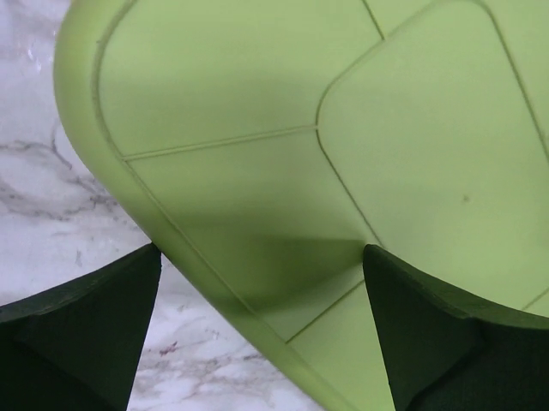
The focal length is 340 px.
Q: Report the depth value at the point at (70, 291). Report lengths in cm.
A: 9.1
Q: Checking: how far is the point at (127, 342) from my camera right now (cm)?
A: 11.3
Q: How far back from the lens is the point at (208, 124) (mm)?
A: 127
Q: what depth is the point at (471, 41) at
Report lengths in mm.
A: 131
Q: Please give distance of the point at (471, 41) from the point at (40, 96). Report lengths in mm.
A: 205
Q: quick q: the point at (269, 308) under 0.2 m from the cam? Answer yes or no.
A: Yes
